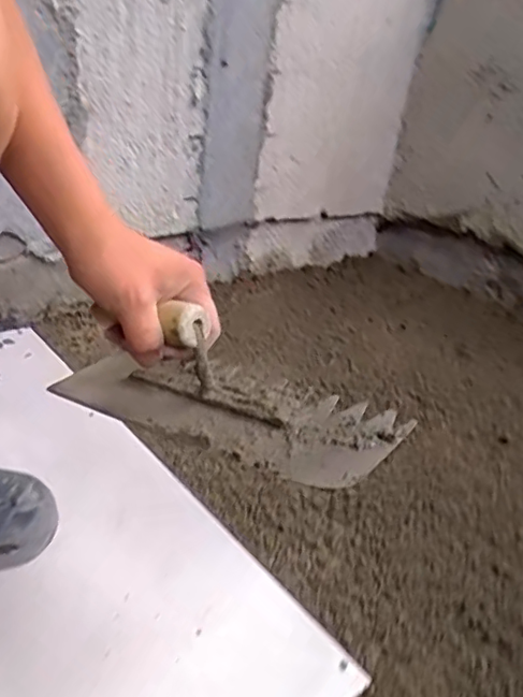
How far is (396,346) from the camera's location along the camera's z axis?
1.02m

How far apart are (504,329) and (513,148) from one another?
33.2cm

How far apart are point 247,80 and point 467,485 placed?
26.58 inches

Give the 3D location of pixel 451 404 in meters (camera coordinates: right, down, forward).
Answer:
(0.272, 0.080, 0.888)

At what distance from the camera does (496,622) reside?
0.56 metres

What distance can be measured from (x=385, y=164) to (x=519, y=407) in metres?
0.58

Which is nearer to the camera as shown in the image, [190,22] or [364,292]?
[190,22]

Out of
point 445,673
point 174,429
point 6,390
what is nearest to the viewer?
point 174,429

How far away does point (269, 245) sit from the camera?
117.6cm

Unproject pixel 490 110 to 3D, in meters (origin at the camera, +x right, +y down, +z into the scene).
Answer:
(0.418, -0.436, 1.134)

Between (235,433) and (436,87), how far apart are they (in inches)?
39.83

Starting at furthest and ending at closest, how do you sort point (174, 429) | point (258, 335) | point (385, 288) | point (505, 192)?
point (385, 288)
point (505, 192)
point (258, 335)
point (174, 429)

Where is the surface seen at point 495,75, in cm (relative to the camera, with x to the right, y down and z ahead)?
(41.1, -47.9, 108.7)

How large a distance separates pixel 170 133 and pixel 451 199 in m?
0.59

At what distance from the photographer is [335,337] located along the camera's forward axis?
1.03 m

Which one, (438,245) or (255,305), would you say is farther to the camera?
(438,245)

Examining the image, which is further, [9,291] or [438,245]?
[438,245]

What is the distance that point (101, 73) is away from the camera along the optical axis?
810 mm

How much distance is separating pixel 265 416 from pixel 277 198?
767 millimetres

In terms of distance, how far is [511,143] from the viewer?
43.57 inches

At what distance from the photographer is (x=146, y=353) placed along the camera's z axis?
17.23 inches

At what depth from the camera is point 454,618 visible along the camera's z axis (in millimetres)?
558
